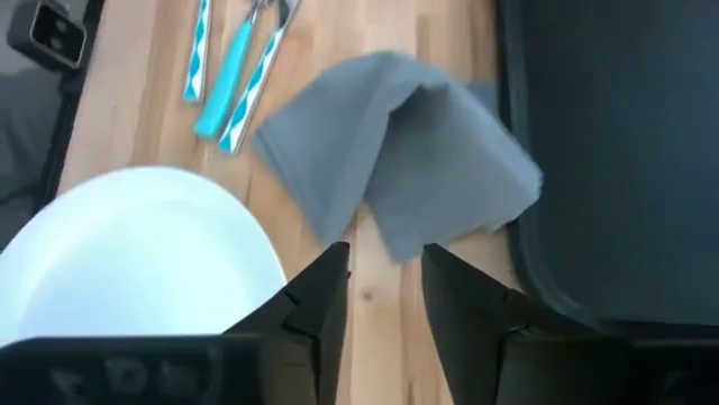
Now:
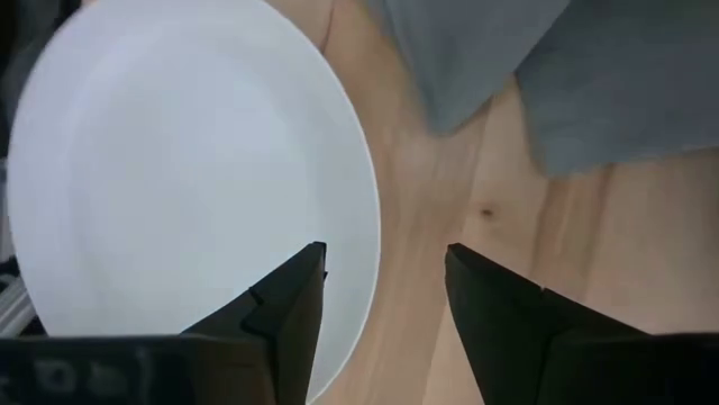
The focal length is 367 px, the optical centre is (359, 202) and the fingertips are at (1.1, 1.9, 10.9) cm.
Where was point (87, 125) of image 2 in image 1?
[51, 278]
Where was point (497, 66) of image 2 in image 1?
[353, 182]
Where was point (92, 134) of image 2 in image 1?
[55, 285]
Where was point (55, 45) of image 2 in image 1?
[36, 221]
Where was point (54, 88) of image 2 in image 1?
[28, 252]
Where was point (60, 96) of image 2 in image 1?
[31, 257]
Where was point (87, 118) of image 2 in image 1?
[52, 273]
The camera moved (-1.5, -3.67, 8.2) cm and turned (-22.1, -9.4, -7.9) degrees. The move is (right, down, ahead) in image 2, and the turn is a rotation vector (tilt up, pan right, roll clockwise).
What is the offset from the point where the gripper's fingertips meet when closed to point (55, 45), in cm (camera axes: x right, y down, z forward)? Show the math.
Same point in image 1: (36, 221)
Lens distortion: small
Without the rotation = (36, 221) rotated by (22.1, 9.4, 7.9) degrees = (121, 41)
Parallax in x = 121 - 55 = 66 px
Pixels from centre = 121 - 359 = -238 px
Depth = (focal length * move right - pixels from centre * move ahead) / parallax = (367 * (-1.5) - (-238) * 8.2) / 66 = (-550.5 - (-1951.6)) / 66 = 1401.1 / 66 = 21.2 cm
Right of the camera: about -17.8 cm
Down from the camera: about -9.2 cm
From the fingertips = (right, down, depth) - fingertips = (-17.8, -9.2, 21.2) - (1.1, 1.9, 10.9) = (-18.9, -11.1, 10.3) cm
If I closed now, would that point be between the fingertips? no
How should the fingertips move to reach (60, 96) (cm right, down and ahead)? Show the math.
Same point in image 1: (31, 257)
Lens distortion: small
Without the rotation = (31, 257) rotated by (22.1, 9.4, 7.9) degrees = (122, 77)
Parallax in x = 122 - 60 = 62 px
Pixels from centre = 122 - 359 = -237 px
Depth = (focal length * move right - pixels from centre * move ahead) / parallax = (367 * (-1.5) - (-237) * 8.2) / 62 = (-550.5 - (-1943.4)) / 62 = 1392.9 / 62 = 22.5 cm
Right of the camera: about -18.7 cm
Down from the camera: about -6.6 cm
From the fingertips = (right, down, depth) - fingertips = (-18.7, -6.6, 22.5) - (1.1, 1.9, 10.9) = (-19.8, -8.5, 11.6) cm
If I closed now, would that point be between the fingertips? no
